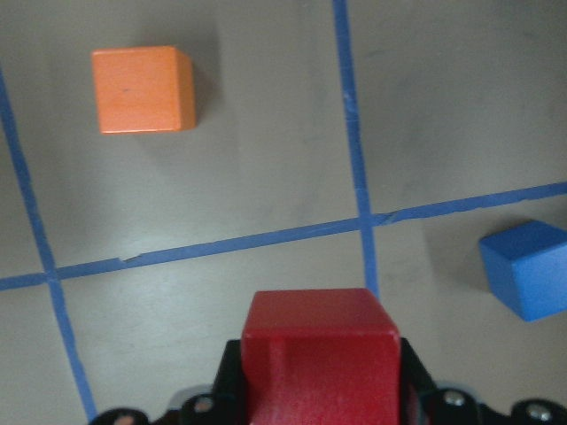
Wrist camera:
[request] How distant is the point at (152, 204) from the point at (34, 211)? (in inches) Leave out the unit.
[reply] 3.5
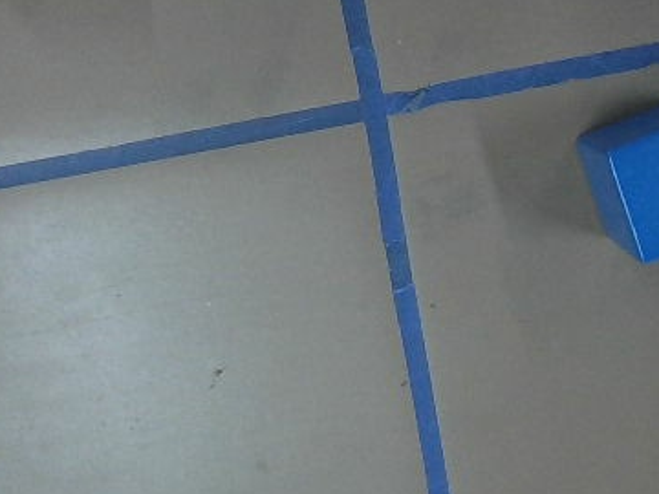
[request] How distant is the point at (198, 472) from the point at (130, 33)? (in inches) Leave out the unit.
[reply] 8.3
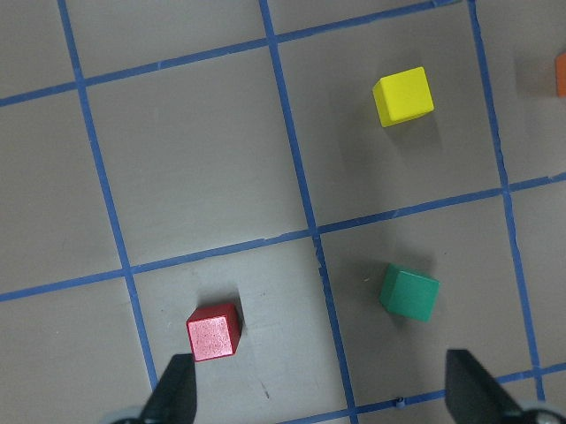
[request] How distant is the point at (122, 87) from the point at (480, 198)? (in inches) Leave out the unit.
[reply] 18.1
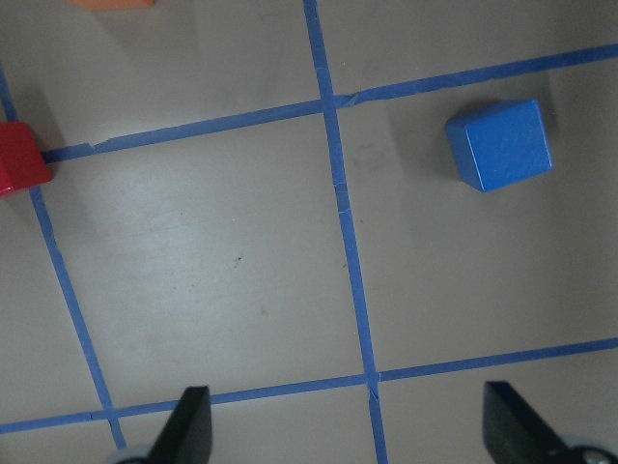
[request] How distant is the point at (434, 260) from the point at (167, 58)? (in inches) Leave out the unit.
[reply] 10.3
